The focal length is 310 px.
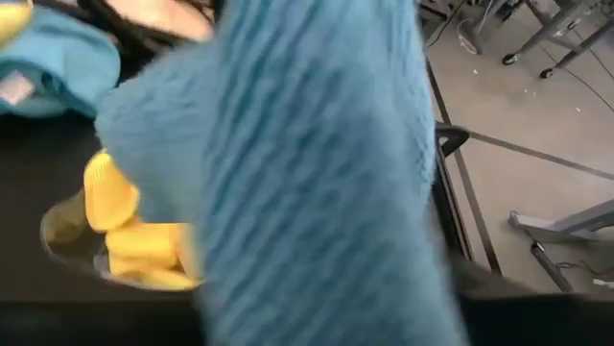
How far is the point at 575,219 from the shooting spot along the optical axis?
1888mm

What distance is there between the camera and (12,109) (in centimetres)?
33.2

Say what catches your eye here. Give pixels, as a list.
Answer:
- teal cloth (317,183)

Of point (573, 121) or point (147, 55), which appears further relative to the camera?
point (573, 121)

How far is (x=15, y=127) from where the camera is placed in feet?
1.138

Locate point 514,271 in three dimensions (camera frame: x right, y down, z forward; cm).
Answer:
(115.0, 53.9, 172.0)

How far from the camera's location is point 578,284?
6.048ft

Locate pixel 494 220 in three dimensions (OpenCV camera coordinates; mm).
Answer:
(1127, 277, 1875)

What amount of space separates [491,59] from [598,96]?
163.9 centimetres

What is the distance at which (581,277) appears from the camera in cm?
188.9

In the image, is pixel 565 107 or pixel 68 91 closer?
pixel 68 91

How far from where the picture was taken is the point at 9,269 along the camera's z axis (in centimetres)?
28.0

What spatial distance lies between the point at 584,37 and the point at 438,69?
1.875 meters

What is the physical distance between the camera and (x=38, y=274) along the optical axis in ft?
0.937

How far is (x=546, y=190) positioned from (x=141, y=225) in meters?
2.730

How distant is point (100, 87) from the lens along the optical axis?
0.380 m

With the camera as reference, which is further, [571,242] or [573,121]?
[573,121]

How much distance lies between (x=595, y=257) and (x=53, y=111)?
2.829m
